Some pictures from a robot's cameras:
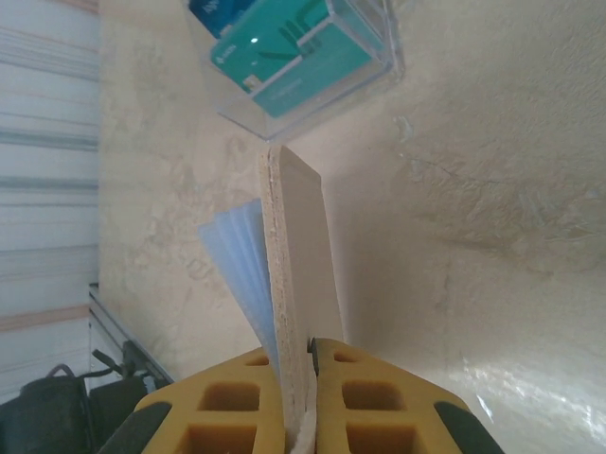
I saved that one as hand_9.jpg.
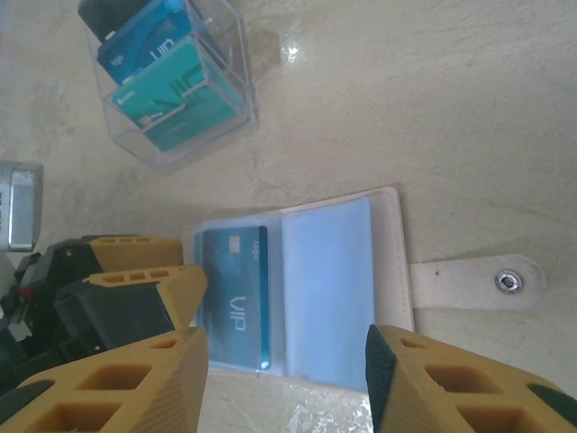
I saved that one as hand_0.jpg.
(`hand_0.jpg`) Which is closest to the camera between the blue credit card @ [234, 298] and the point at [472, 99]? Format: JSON {"answer": "point at [472, 99]"}
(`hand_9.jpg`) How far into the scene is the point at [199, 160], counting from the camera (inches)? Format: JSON {"answer_in": 13.5}
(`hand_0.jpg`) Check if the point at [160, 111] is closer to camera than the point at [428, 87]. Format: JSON {"answer": false}
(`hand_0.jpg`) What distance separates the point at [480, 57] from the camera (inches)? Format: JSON {"answer_in": 6.9}
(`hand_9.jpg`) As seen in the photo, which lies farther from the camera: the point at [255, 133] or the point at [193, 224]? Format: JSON {"answer": "point at [193, 224]"}
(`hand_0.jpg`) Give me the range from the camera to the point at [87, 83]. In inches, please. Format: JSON {"answer_in": 15.4}
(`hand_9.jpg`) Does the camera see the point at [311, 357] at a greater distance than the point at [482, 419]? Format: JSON {"answer": false}
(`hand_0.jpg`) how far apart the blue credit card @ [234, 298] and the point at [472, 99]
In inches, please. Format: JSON {"answer_in": 6.9}
